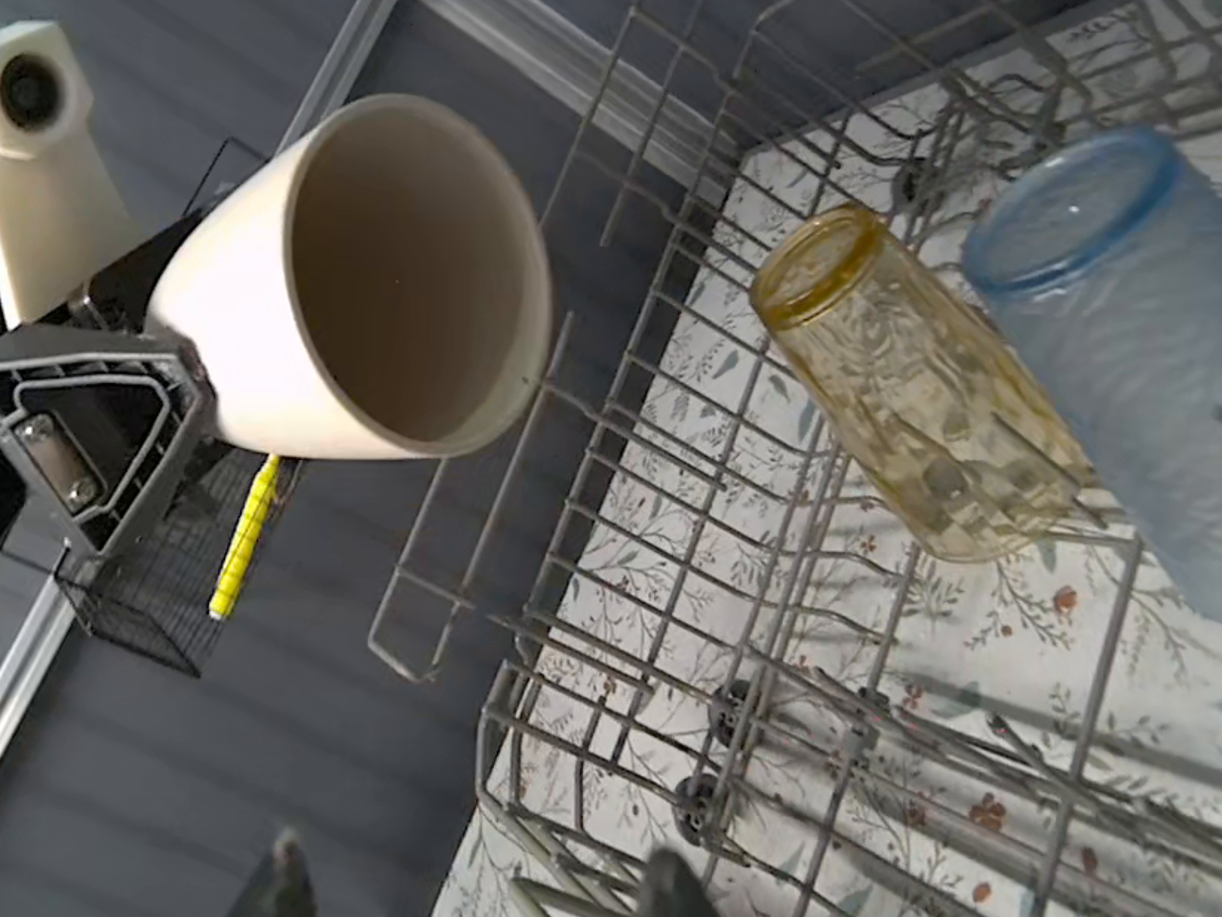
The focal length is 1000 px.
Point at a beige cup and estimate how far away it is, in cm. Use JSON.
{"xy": [359, 288], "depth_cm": 27.0}
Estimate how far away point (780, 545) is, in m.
0.581
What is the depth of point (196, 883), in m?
0.822
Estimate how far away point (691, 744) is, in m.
0.620
